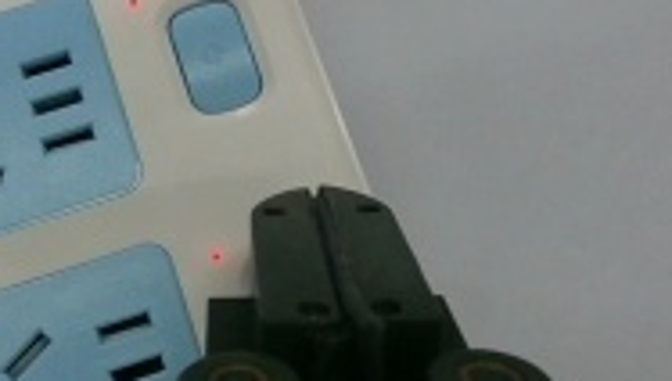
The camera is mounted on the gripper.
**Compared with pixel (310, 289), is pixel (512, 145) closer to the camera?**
no

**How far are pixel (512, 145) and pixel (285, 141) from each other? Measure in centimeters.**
approx. 5.4 centimetres

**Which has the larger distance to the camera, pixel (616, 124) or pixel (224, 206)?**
pixel (616, 124)

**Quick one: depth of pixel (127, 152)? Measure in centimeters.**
approx. 11.5 centimetres

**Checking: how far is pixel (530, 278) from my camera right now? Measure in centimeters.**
approx. 14.8 centimetres

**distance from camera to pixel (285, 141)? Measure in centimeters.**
approx. 11.8 centimetres

